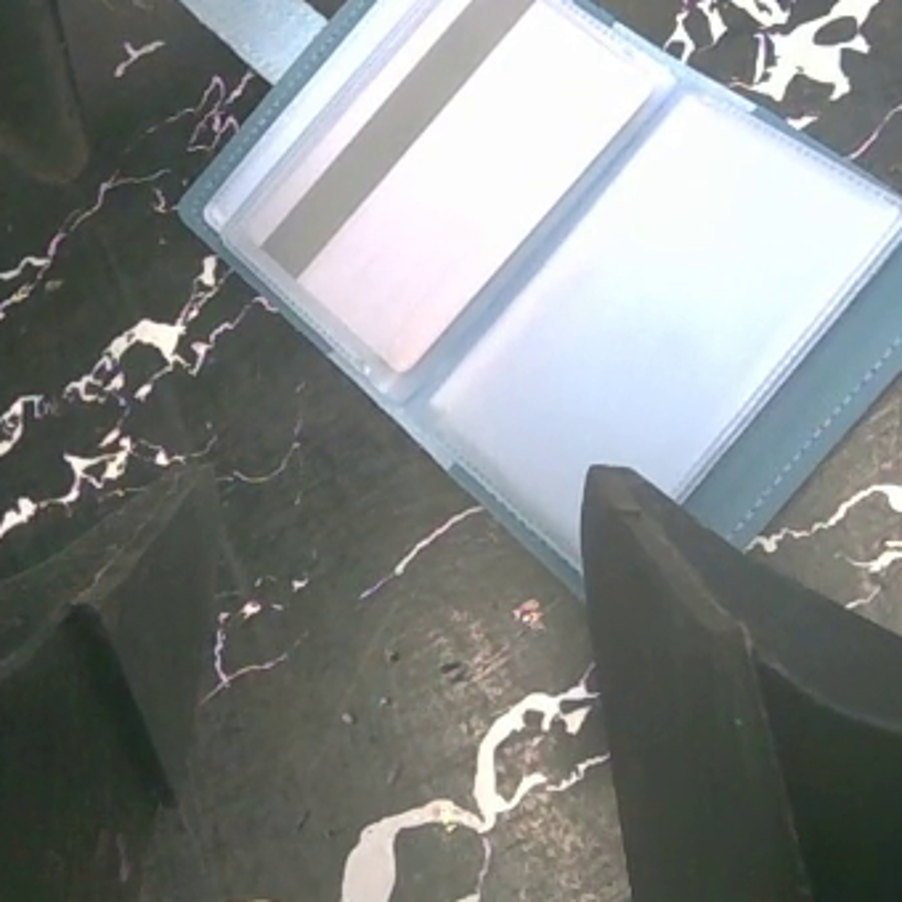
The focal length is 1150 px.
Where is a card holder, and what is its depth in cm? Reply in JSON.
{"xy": [561, 250], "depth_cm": 25.3}
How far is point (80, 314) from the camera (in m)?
0.30
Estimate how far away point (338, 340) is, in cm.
26.3
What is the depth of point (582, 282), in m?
0.25
